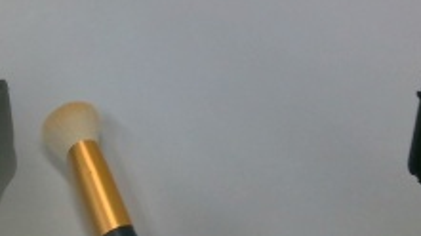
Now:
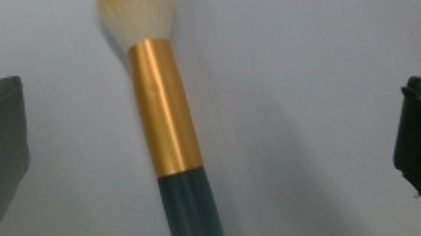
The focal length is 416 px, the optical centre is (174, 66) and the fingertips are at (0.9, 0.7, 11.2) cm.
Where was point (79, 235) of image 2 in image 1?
out of view
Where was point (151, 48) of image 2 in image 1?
[84, 146]
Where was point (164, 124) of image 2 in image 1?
[98, 197]
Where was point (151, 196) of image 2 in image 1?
out of view
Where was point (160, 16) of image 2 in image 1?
[91, 125]
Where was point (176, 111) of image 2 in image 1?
[107, 186]
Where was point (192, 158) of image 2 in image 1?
[123, 219]
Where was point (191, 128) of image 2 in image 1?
[120, 198]
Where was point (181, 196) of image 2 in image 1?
out of view
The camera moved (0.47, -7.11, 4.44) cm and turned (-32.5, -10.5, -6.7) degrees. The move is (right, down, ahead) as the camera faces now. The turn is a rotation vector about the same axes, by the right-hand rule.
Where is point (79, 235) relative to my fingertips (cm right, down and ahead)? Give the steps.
Match in image 1: out of view, so can't triangulate
Depth: about 15.0 cm
Right of the camera = (x - centre x) * depth / focal length = (79 - 174) * 15.0 / 416 = -3.4 cm
Down from the camera = (y - centre y) * depth / focal length = (235 - 66) * 15.0 / 416 = 6.1 cm
Offset = (right, down, depth) - fingertips = (-3.4, 6.1, 15.0) - (0.9, 0.7, 11.2) = (-4.3, 5.4, 3.8) cm
Between the fingers? no
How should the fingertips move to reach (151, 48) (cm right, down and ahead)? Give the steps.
Match in image 1: (84, 146)
Lens distortion: small
With the camera's turn undone = (84, 146) rotated by (32.5, 10.5, 6.7) degrees = (166, -105)
Parallax in y = -105 - 48 = -153 px
Pixels from centre = -105 - 66 = -171 px
Depth = (focal length * move down - pixels from centre * move ahead) / parallax = (416 * (-7.11) - (-171) * 4.44) / (-153) = (-2957.76 - (-759.24)) / (-153) = -2198.52 / (-153) = 14.4 cm
Right of the camera = (x - centre x) * depth / focal length = (151 - 174) * 14.4 / 416 = -0.8 cm
Down from the camera = (y - centre y) * depth / focal length = (48 - 66) * 14.4 / 416 = -0.6 cm
Offset = (right, down, depth) - fingertips = (-0.8, -0.6, 14.4) - (0.9, 0.7, 11.2) = (-1.7, -1.3, 3.2) cm
Between the fingers? no
